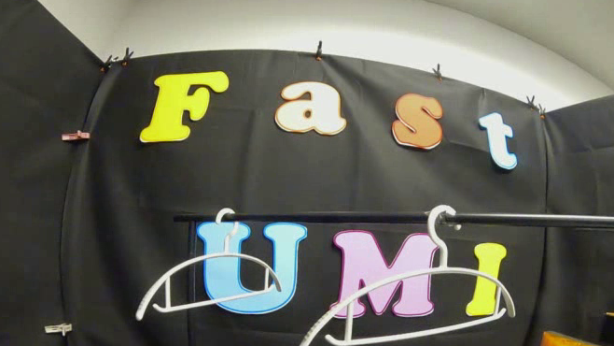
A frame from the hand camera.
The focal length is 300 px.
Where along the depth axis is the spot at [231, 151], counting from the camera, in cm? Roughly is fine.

93 cm

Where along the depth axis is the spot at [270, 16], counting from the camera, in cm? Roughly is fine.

118 cm

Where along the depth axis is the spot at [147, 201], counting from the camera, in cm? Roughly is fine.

85 cm

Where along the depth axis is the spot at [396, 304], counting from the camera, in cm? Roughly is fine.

81 cm

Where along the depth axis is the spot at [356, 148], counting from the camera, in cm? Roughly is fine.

98 cm

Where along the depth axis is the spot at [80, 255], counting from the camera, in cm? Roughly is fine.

74 cm

